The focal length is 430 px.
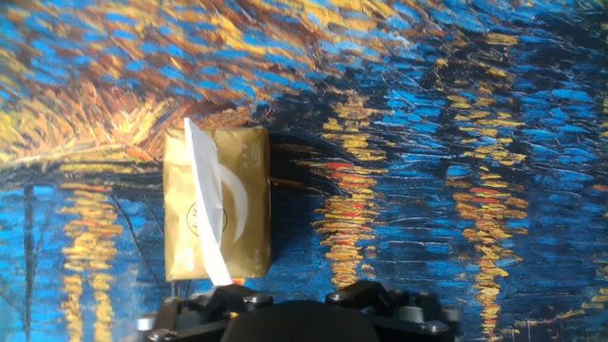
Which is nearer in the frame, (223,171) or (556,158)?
(223,171)

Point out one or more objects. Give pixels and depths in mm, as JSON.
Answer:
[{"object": "napkin", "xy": [205, 205], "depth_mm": 323}, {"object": "packet", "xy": [249, 218], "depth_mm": 369}]

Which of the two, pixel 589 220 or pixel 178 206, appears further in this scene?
pixel 589 220

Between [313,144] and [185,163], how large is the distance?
0.127 meters

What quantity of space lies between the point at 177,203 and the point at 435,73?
10.90 inches

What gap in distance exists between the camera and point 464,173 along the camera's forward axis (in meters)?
0.429

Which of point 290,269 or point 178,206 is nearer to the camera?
point 178,206

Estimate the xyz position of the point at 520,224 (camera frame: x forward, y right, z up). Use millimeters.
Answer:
(430, 212, -57)

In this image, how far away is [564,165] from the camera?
1.412 ft

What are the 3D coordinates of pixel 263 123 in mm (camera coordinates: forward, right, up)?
(427, -43, 43)

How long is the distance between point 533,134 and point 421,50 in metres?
0.140

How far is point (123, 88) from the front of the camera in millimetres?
424

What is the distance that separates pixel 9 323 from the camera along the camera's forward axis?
422 mm

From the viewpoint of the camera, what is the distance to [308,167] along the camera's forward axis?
0.427 meters

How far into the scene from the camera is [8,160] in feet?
1.387

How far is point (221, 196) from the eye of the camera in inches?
14.13

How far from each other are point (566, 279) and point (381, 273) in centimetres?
18.4

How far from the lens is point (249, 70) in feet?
1.402
